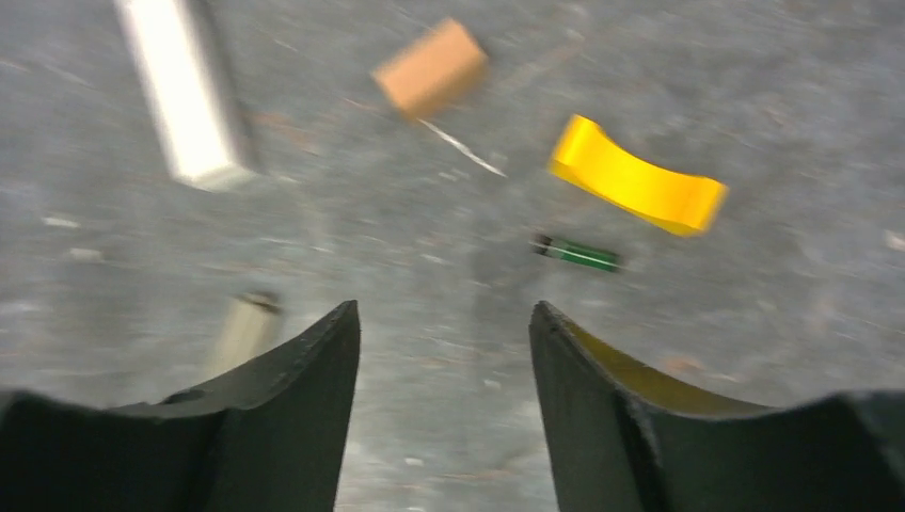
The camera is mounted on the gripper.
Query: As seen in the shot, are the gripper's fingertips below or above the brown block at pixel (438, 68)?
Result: below
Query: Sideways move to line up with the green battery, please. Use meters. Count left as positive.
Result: -0.058
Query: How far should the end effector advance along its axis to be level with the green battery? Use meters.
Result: 0.071
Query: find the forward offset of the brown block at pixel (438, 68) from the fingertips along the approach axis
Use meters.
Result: 0.134
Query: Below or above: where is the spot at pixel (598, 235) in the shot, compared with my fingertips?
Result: above
